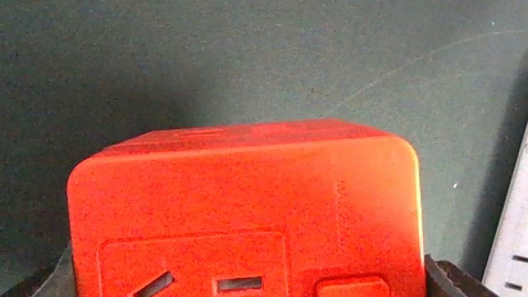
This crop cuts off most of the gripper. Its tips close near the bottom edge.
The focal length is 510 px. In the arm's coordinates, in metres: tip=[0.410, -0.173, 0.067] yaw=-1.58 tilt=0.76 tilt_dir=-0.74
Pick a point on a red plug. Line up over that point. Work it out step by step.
Red plug: at (250, 278)
Where the gripper would land: (257, 286)
Error right in the image ≈ -0.009 m
Error up in the image ≈ 0.005 m
Image right, in the arm's axes = (cos(yaw), sin(yaw)) = (cos(-1.58), sin(-1.58)) = (-0.009, -1.000)
Image up, in the arm's axes = (-sin(yaw), cos(yaw)) = (1.000, -0.009)
Move = error right × image right + error up × image up = -0.009 × (-0.009, -1.000) + 0.005 × (1.000, -0.009) = (0.005, 0.009) m
New position = tip + move = (0.410, -0.173) + (0.005, 0.009) = (0.415, -0.164) m
Length of the move = √(0.005² + 0.009²) = 0.010 m
Already lined up (within 0.02 m)? 0.010 < 0.02, so yes
